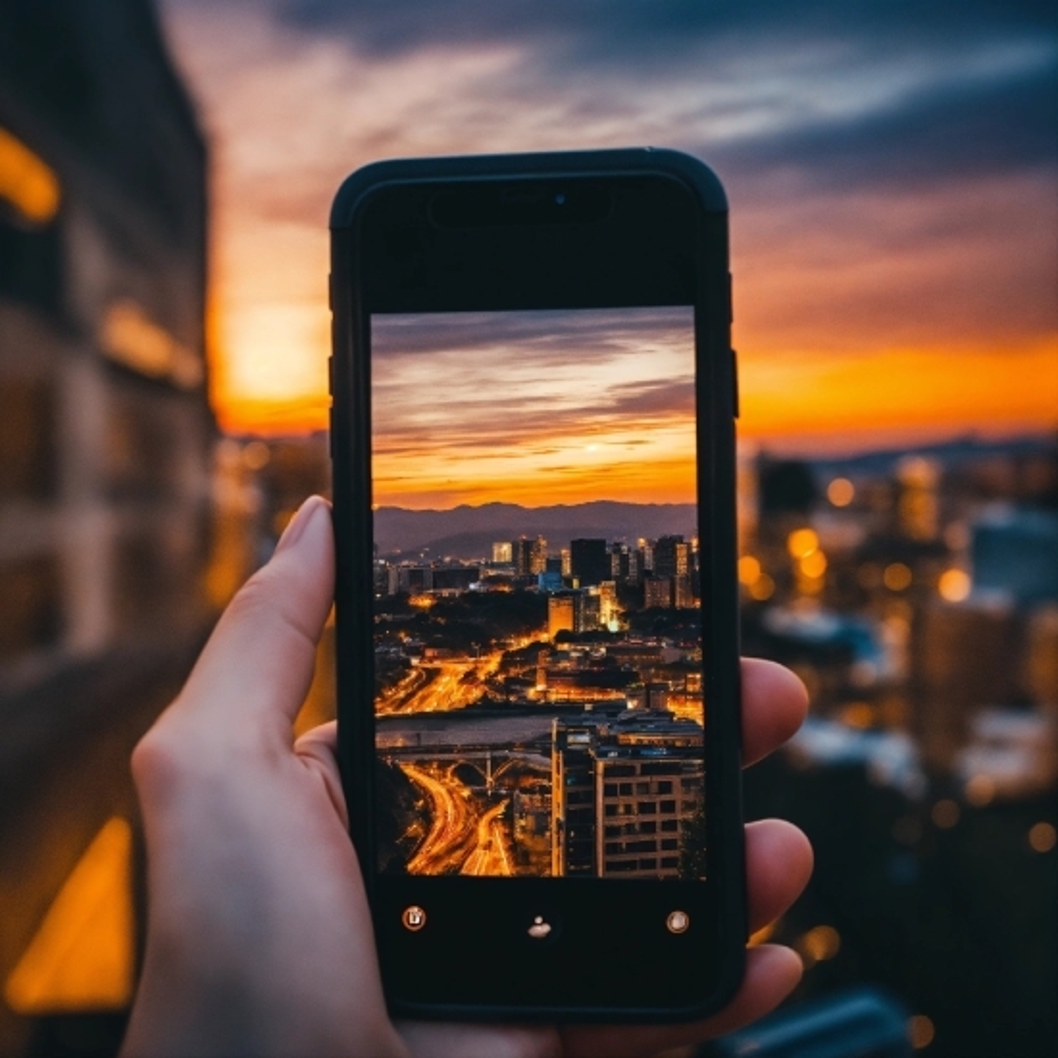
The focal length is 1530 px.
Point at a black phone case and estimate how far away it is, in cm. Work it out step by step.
Position in the image: (706, 510)
Edge pixels: (491, 156), (614, 1018)
Apparent size = √((614 - 491)² + (1018 - 156)²) = 871 px
Actual size ≈ 15.1 cm
Distance from the camera = focal length · actual size / apparent size = 1530 · 15.1 / 871 = 26.5 cm
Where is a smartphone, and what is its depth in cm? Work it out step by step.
Position in the image: (539, 579)
Edge pixels: (524, 156), (554, 1018)
Apparent size = √((554 - 524)² + (1018 - 156)²) = 863 px
Actual size ≈ 14.9 cm
Distance from the camera = focal length · actual size / apparent size = 1530 · 14.9 / 863 = 26.4 cm
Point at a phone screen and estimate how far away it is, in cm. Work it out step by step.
Position in the image: (537, 593)
Edge pixels: (531, 310), (543, 928)
Apparent size = √((543 - 531)² + (928 - 310)²) = 618 px
Actual size ≈ 10.7 cm
Distance from the camera = focal length · actual size / apparent size = 1530 · 10.7 / 618 = 26.5 cm
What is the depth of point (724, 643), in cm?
26.3
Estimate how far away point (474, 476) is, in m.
0.26
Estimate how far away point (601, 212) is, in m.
0.27
